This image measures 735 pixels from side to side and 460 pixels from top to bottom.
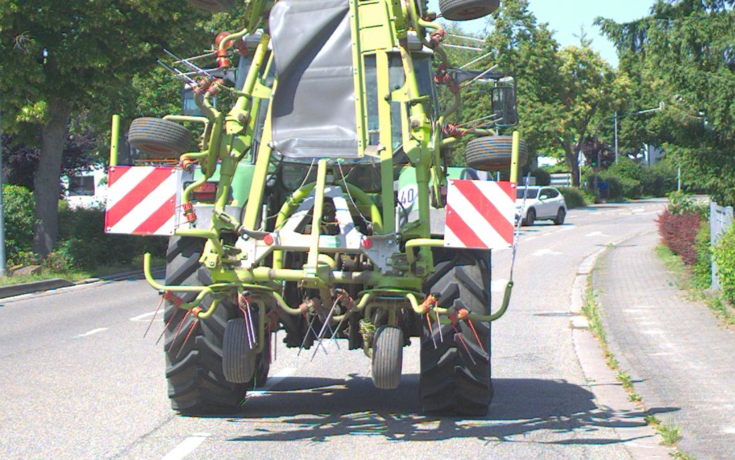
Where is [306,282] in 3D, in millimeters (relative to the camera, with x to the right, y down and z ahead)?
(-380, 320, 14258)

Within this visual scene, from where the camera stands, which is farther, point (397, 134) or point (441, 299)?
point (441, 299)

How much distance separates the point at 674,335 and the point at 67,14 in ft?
62.1

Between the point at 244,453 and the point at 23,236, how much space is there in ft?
87.1

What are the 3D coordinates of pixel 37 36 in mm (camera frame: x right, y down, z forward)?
(-6099, -3539, 42501)

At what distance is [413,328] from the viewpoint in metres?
14.7

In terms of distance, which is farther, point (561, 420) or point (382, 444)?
point (561, 420)

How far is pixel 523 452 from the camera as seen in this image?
14.3m

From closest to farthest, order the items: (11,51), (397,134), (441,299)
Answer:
(397,134)
(441,299)
(11,51)

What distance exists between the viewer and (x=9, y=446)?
14.6 m

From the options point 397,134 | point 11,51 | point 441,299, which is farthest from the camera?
point 11,51

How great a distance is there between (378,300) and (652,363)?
8.31 meters

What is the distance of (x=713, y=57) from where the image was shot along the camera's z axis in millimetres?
36992

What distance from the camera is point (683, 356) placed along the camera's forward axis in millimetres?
22973

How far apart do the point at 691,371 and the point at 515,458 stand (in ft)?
23.8

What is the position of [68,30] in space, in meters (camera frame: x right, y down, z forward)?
(-5.63, -3.74, 43.37)

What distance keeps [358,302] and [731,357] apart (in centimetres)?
733

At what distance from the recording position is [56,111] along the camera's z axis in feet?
136

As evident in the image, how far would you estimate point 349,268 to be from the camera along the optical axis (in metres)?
16.0

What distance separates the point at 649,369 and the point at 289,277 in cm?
745

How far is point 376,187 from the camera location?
53.3 ft

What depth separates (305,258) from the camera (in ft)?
47.2
